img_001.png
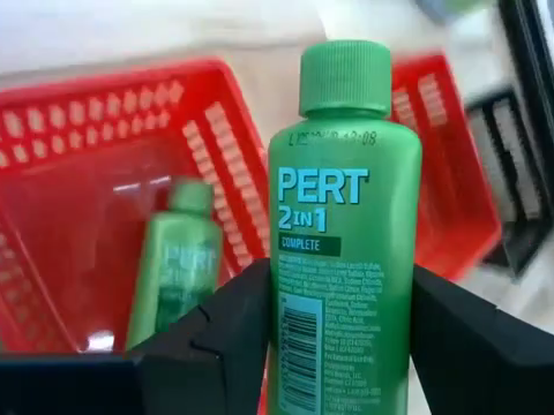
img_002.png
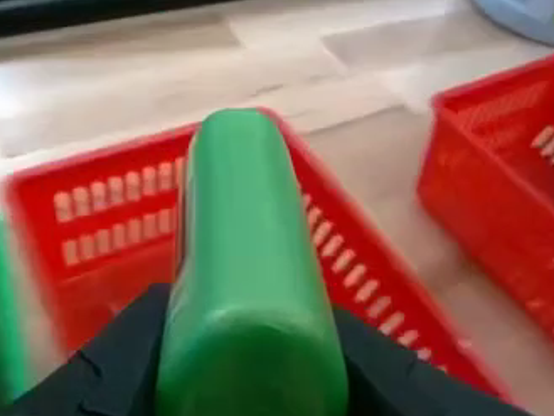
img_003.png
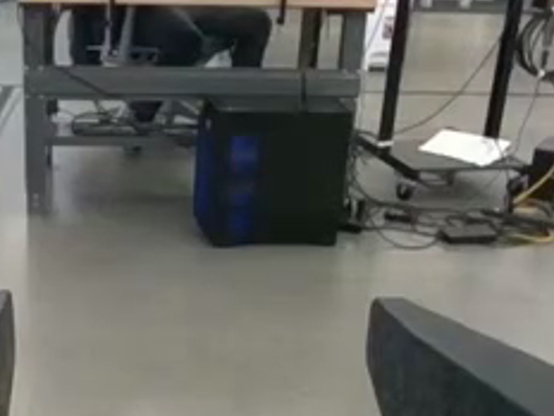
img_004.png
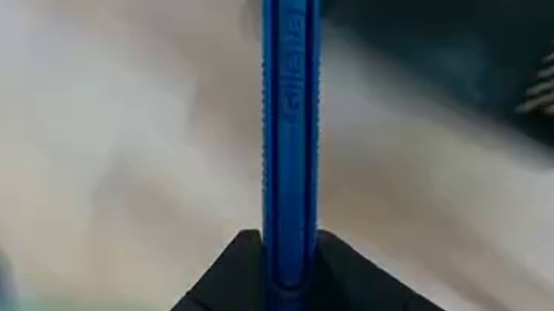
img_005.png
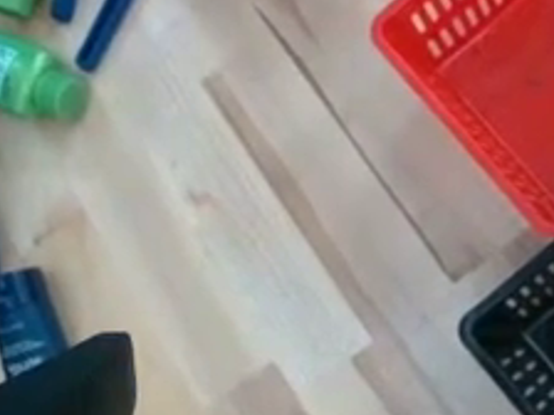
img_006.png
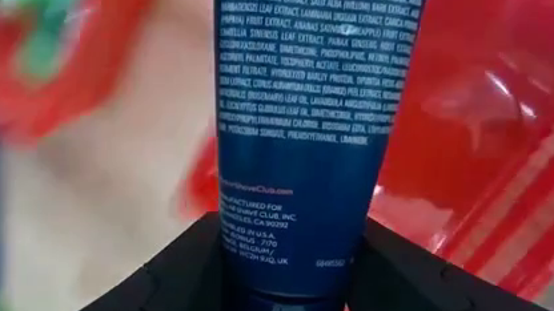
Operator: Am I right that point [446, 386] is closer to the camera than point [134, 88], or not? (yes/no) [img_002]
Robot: Yes.
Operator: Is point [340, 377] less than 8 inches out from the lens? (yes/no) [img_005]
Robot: No.
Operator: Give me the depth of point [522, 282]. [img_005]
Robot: Looks like 11.4 inches.
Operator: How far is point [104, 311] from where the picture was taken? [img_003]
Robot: Around 60.6 inches.
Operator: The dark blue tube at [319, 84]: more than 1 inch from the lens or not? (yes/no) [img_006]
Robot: Yes.
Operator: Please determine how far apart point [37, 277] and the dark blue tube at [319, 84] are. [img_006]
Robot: 10.4 inches
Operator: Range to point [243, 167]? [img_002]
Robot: I'd say 4.1 inches.
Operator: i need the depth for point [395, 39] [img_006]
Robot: Point [395, 39] sits about 2.6 inches away.
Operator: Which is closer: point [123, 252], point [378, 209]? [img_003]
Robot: Point [123, 252] sits closer.
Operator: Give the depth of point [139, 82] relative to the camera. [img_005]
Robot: I'd estimate 16.6 inches.
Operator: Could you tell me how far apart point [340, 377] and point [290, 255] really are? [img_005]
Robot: Just about 2.4 inches.
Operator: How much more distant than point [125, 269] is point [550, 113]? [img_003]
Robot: Roughly 45.9 inches farther from the camera.
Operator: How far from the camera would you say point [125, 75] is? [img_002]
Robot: Somewhere near 12.1 inches.
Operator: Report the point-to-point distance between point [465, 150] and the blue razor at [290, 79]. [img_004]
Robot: Estimated: 5.4 inches.
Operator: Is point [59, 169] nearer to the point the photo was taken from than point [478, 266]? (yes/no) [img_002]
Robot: Yes.
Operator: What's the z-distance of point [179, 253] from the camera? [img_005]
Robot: I'd say 15.7 inches.
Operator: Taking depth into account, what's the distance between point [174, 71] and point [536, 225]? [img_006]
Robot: About 6.6 inches.
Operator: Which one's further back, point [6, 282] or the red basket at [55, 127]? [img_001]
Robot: The red basket at [55, 127] is the farther one.
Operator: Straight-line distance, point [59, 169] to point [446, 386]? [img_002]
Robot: Best guess: 5.9 inches.
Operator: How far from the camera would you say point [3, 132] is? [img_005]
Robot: Point [3, 132] sits about 17.6 inches away.
